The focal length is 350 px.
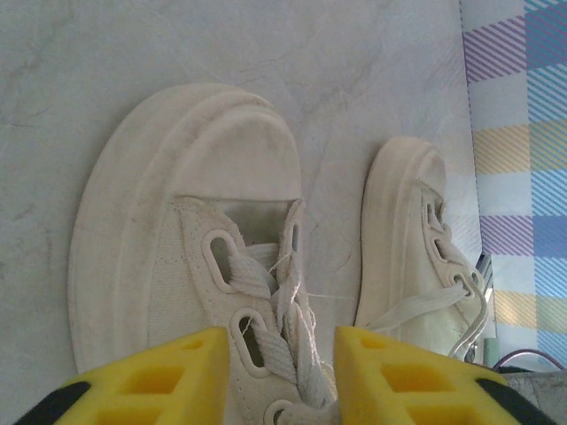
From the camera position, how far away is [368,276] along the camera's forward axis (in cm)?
29.8

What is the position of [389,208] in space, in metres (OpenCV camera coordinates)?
(0.092, -0.004, 0.288)

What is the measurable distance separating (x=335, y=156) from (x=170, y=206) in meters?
0.181

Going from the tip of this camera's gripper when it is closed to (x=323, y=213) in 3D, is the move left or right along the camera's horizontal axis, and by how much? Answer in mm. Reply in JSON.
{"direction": "right", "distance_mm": 34}

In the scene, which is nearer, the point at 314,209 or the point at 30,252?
the point at 30,252

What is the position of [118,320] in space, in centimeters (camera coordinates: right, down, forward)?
(-5.4, 3.6, 11.7)

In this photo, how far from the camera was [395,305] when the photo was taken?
26.5 cm

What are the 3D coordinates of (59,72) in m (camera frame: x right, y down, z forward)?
(-0.083, -0.054, 0.131)

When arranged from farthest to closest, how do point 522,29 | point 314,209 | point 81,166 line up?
point 522,29, point 314,209, point 81,166

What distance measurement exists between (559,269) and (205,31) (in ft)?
2.549

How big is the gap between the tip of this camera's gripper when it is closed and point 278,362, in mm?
33

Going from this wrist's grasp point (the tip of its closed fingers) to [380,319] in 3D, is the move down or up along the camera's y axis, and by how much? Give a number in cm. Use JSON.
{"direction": "down", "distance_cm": 4.6}

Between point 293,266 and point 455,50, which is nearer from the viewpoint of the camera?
point 293,266

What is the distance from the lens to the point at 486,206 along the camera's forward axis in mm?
693

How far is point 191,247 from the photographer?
12.3 cm

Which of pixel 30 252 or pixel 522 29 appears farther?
pixel 522 29

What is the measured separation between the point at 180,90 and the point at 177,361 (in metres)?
0.107

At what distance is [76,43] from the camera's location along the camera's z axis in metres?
0.135

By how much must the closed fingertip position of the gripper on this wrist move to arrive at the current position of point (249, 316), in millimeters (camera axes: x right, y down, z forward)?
(-11, 2, 33)

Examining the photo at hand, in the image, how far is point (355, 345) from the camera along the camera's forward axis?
0.077 metres

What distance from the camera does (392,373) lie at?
0.233 feet

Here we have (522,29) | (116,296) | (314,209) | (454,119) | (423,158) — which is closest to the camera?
(116,296)

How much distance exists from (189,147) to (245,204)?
0.030 meters

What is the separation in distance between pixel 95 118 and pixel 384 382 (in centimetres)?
14.1

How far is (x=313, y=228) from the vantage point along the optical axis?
0.834 ft

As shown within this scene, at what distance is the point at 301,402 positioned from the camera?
0.119m

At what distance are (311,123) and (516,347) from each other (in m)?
0.811
